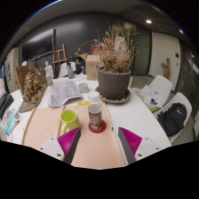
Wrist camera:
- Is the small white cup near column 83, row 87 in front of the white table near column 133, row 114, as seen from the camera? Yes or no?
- no
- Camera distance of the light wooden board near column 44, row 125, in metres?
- roughly 0.347 metres
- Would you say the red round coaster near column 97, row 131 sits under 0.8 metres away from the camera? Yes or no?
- yes
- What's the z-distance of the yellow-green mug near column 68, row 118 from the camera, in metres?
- roughly 0.357 metres
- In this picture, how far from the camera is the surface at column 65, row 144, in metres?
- roughly 0.086 metres
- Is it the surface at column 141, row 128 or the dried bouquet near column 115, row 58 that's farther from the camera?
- the dried bouquet near column 115, row 58
